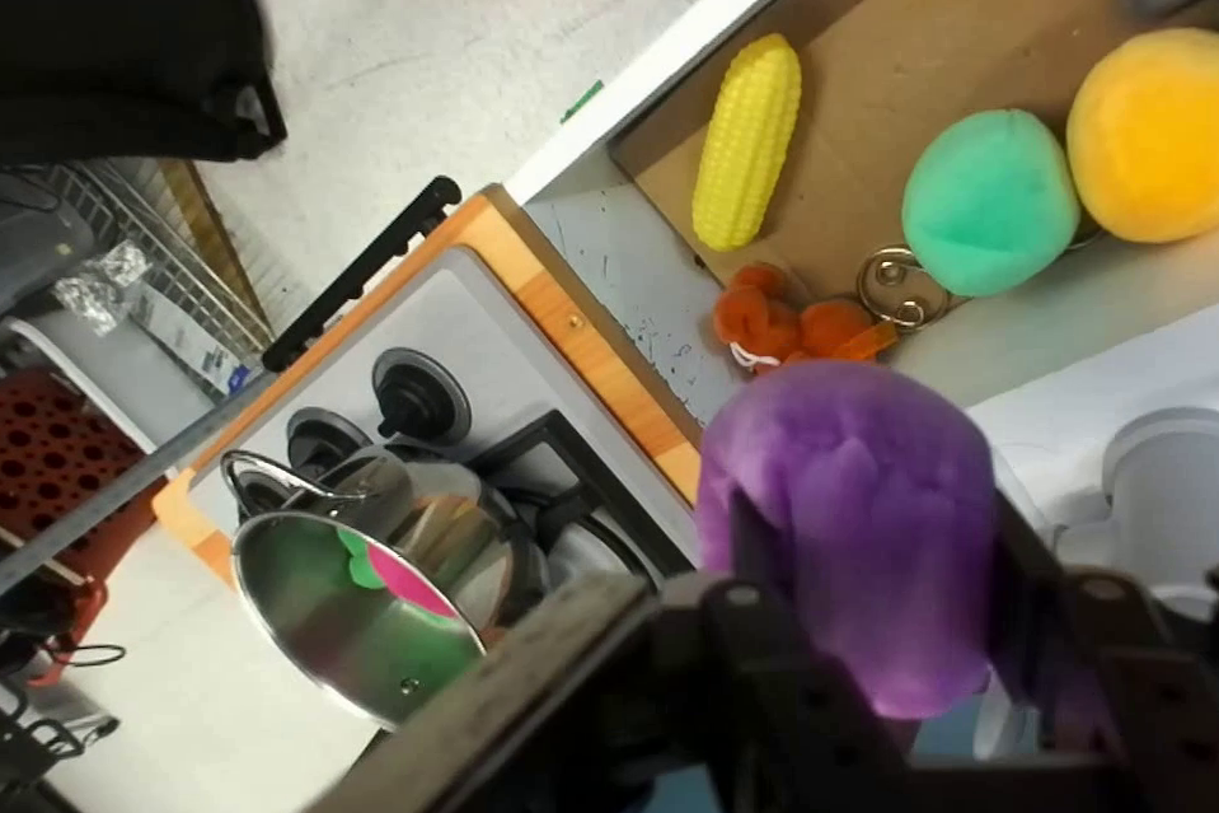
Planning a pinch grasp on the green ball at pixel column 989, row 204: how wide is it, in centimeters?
About 6.7 centimeters, judging by the image.
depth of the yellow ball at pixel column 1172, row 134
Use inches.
The depth is 12.4 inches.
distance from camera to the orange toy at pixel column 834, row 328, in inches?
That's 16.9 inches.
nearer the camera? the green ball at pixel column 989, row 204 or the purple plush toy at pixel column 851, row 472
I'd say the purple plush toy.
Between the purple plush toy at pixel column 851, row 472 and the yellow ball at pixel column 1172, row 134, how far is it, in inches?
Somewhere around 9.2 inches.
